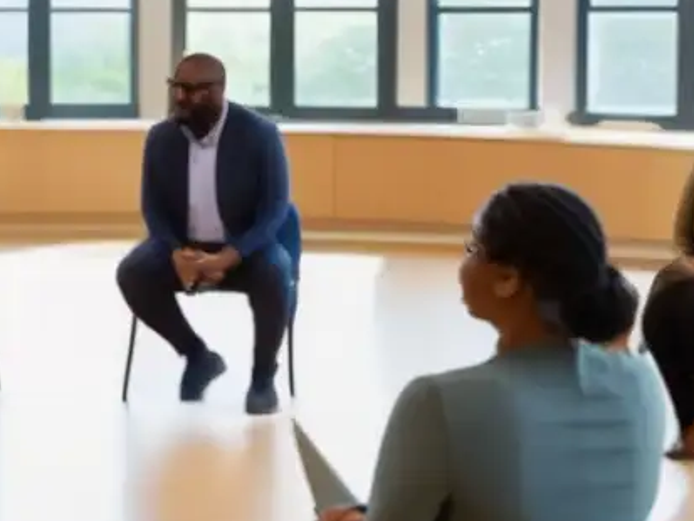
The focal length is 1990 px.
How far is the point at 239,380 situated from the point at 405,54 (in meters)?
6.37

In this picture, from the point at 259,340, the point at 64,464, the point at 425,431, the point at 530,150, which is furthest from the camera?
the point at 530,150

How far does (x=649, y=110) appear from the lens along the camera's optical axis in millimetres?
13168

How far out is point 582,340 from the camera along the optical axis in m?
2.81

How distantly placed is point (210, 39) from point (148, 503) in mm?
8751

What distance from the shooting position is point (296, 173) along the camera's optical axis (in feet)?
44.2

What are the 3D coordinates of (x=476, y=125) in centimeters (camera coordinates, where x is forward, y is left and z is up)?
(1362, -87, 92)

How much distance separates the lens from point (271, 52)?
14.1 metres

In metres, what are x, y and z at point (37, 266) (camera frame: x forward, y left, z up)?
(11.56, 1.80, -0.04)

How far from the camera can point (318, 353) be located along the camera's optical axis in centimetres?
859

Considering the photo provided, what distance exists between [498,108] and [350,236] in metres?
1.36

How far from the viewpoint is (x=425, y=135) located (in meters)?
13.3

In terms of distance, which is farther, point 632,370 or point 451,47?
point 451,47

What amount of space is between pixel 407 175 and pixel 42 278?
3225 mm

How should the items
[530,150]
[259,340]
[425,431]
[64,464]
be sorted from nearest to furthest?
[425,431]
[64,464]
[259,340]
[530,150]

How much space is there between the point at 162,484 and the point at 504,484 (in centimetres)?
341

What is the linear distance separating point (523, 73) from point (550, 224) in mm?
10970

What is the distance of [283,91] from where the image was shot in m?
14.1

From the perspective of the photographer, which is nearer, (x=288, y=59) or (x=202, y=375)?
(x=202, y=375)

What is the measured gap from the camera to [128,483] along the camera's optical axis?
599 cm

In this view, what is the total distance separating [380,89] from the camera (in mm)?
13974

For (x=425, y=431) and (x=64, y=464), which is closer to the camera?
(x=425, y=431)

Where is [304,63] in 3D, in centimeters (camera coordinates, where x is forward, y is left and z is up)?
(1410, 30, 140)
